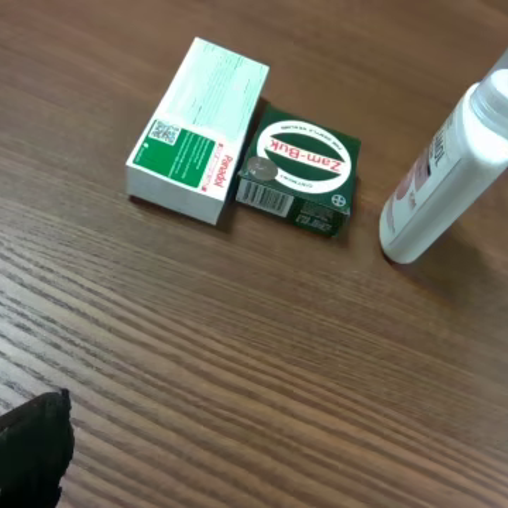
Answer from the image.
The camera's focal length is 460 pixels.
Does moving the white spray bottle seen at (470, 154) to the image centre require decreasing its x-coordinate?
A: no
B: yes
B
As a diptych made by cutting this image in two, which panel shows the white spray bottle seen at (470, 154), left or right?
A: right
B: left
A
